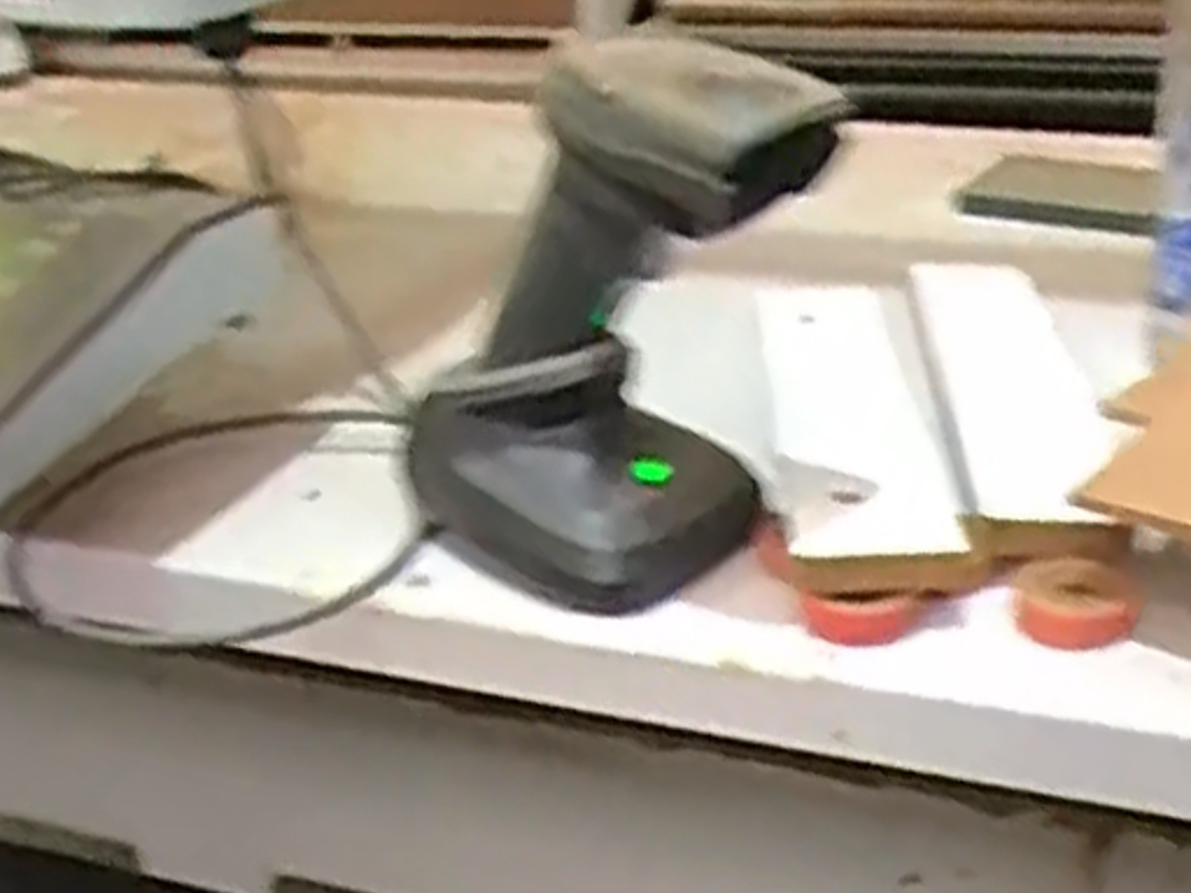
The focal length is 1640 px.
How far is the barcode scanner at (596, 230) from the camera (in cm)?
50.7
